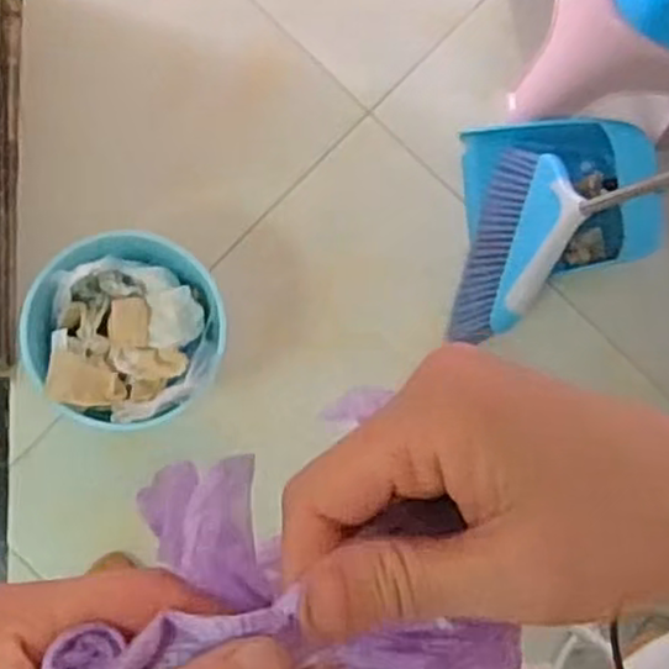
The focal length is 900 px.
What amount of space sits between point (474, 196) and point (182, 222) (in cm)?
42.5

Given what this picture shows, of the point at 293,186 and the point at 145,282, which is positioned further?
the point at 293,186

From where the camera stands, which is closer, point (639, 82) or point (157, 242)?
point (157, 242)

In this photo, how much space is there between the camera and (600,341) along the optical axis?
1370mm

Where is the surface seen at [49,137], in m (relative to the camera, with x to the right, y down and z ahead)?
(-0.409, -0.283, 1.273)

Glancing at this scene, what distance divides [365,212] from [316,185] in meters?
0.081

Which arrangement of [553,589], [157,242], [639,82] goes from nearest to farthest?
1. [553,589]
2. [157,242]
3. [639,82]

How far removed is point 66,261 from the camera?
39.53 inches

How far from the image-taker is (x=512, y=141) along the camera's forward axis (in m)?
1.312

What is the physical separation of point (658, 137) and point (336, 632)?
50.21 inches

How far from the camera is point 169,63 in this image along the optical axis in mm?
1312

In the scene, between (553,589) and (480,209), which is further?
(480,209)

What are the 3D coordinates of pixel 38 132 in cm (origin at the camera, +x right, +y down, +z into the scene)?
(-42.4, -29.0, 126.9)

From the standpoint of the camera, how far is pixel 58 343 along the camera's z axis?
100.9cm

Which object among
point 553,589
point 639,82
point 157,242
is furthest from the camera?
point 639,82

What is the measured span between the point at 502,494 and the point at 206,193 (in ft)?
3.748

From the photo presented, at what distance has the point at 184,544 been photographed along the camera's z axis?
0.716ft

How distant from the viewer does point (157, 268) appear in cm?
106.2

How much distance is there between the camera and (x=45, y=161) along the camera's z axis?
126.8cm

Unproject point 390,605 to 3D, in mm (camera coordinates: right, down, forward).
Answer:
(12, 60, 204)

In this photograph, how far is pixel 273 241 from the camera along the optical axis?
1275 mm

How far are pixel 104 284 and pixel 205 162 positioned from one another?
0.338 metres

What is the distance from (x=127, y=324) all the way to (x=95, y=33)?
52.0cm
